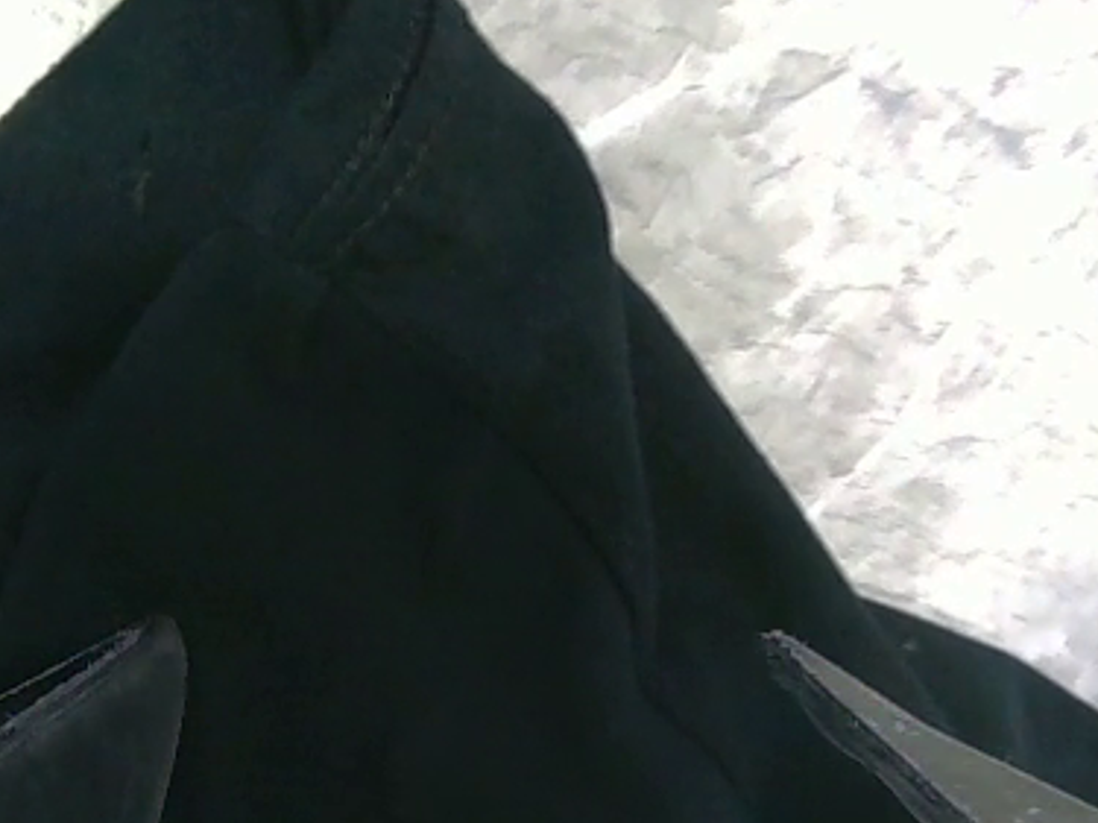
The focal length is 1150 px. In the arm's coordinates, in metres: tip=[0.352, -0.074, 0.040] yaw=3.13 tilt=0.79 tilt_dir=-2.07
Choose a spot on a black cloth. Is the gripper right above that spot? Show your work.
Black cloth: at (264, 344)
Spot straight below the gripper: (404, 614)
Error right in the picture ≈ -0.019 m
Error up in the picture ≈ 0.040 m
Picture right, in the arm's axes = (cos(yaw), sin(yaw)) = (cos(3.13), sin(3.13)) = (-1.000, 0.012)
Picture up, in the arm's axes = (-sin(yaw), cos(yaw)) = (-0.012, -1.000)
Move = error right × picture right + error up × picture up = -0.019 × (-1.000, 0.012) + 0.040 × (-0.012, -1.000) = (0.019, -0.040) m
Goal = tip + move = (0.352, -0.074) + (0.019, -0.040) = (0.371, -0.114) m
Length of the move = √(0.019² + (-0.040)²) = 0.044 m
Lined up (within 0.02 m)? 0.044 ≥ 0.02, so no
